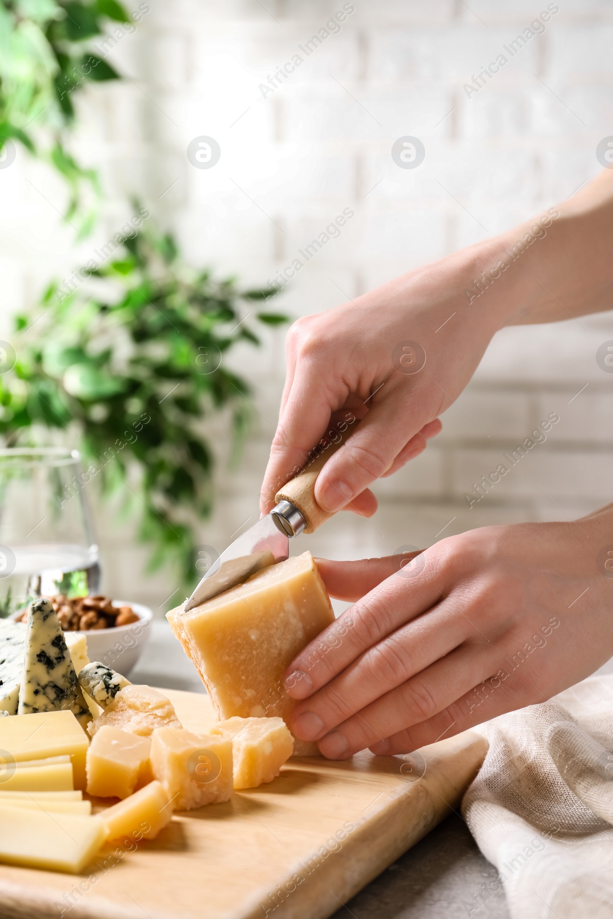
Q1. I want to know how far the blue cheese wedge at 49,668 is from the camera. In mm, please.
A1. The blue cheese wedge at 49,668 sits about 583 mm away.

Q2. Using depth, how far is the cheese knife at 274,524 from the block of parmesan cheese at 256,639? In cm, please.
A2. My estimate is 5.5 cm.

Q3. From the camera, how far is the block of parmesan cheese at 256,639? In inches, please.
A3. It's roughly 23.4 in from the lens.

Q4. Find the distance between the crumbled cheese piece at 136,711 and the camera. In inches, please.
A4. The crumbled cheese piece at 136,711 sits about 23.0 in away.

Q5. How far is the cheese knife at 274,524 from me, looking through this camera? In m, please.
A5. Roughly 0.611 m from the viewpoint.

